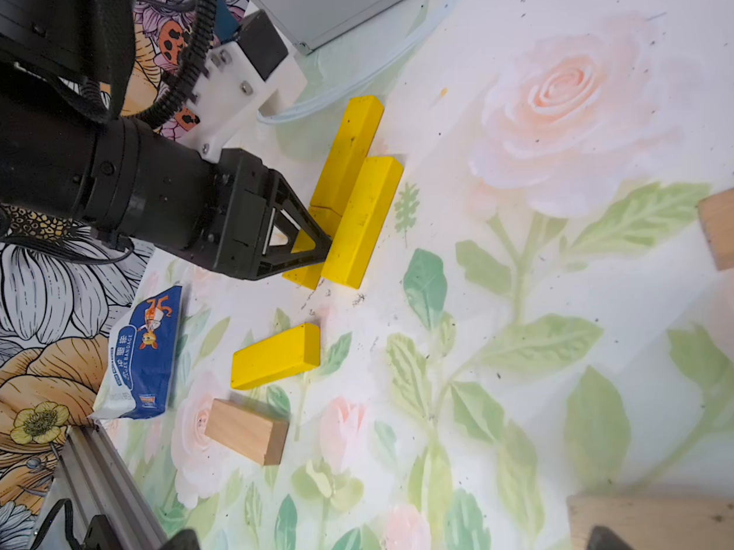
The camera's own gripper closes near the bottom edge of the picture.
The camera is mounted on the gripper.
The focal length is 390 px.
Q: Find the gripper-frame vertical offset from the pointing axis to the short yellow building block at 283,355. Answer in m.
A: 0.07 metres down
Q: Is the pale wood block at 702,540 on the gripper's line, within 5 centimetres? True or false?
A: False
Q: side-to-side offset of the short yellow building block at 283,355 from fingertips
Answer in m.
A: 0.08 metres to the left
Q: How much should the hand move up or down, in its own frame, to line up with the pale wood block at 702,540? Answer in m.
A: 0.03 metres down
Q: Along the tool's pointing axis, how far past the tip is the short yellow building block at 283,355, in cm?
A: 19 centimetres
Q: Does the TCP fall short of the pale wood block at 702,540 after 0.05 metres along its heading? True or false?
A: False
